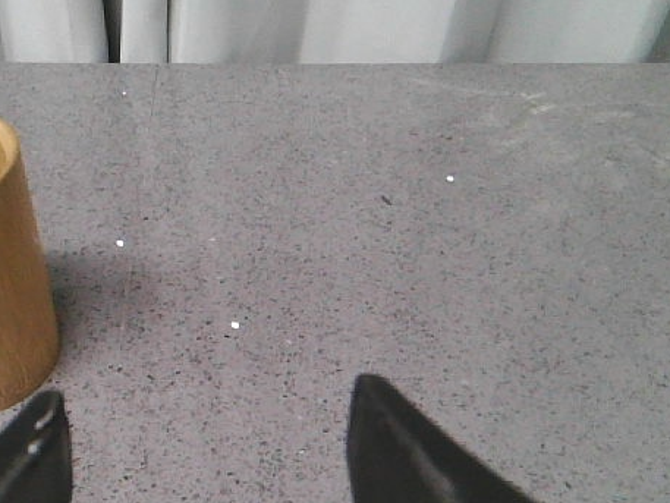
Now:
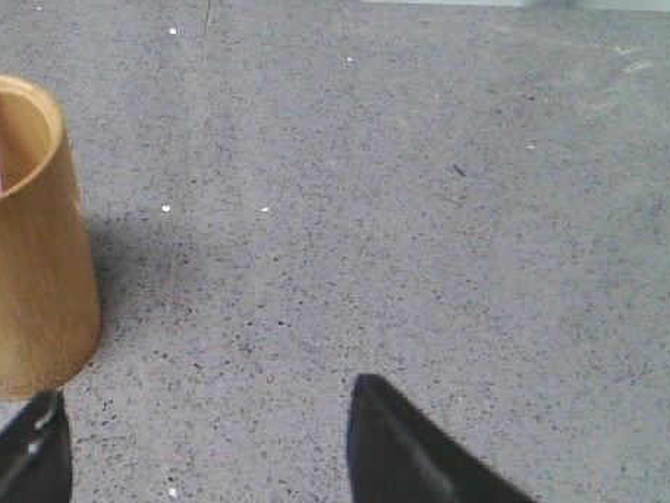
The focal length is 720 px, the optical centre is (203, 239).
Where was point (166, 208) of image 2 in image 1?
[120, 242]
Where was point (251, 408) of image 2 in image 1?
[201, 411]
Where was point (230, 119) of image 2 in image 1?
[178, 165]
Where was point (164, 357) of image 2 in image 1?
[119, 370]
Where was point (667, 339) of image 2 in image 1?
[577, 334]
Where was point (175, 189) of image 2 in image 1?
[128, 226]
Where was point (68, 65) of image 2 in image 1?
[27, 124]
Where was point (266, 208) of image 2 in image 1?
[212, 239]
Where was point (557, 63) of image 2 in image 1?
[471, 109]
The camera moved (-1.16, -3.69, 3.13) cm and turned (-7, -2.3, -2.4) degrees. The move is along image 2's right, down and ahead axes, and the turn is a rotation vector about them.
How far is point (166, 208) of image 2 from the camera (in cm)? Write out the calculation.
Match in image 1: (120, 242)
Lens distortion: small
Corrected for the turn = (120, 242) rotated by (7, 2.3, 2.4) degrees = (150, 151)
Shift in y = 151 − 208 = -57 px
Pixels from centre = 151 − 239 = -88 px
Depth = (focal length × move down − pixels from centre × move ahead) / shift = (720 × (-3.69) − (-88) × 3.13) / (-57) = (-2656.8 − (-275.44)) / (-57) = -2381.36 / (-57) = 41.8 cm
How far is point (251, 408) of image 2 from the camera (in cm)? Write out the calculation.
Match in image 1: (201, 411)
Lens distortion: small
Corrected for the turn = (201, 411) rotated by (7, 2.3, 2.4) degrees = (224, 321)
Shift in y = 321 − 408 = -87 px
Pixels from centre = 321 − 239 = 82 px
Depth = (focal length × move down − pixels from centre × move ahead) / shift = (720 × (-3.69) − 82 × 3.13) / (-87) = (-2656.8 − 256.66) / (-87) = -2913.46 / (-87) = 33.5 cm
